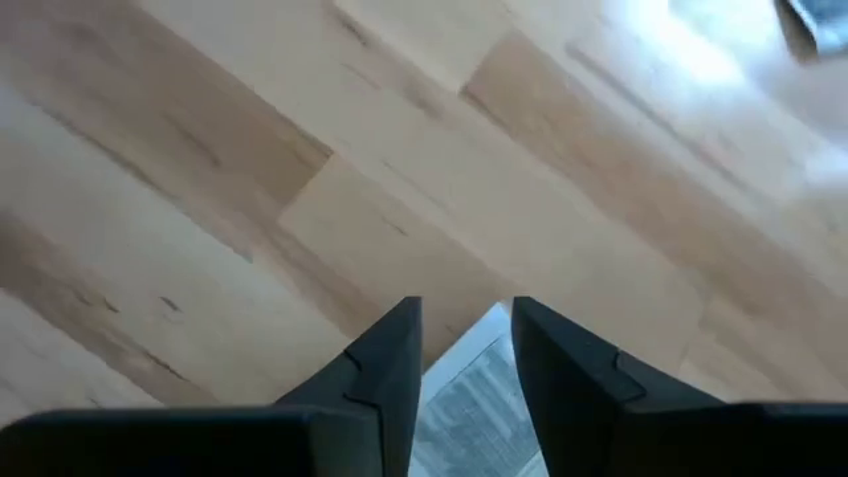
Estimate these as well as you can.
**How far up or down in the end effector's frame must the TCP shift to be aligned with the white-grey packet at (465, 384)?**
Down: 3.4 cm.

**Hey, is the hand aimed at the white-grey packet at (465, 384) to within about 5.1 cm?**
Yes.

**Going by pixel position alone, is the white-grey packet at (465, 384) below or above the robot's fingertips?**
Below.

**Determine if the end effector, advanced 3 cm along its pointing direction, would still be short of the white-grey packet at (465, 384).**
No.

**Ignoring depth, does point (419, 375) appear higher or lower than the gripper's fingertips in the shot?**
Lower.

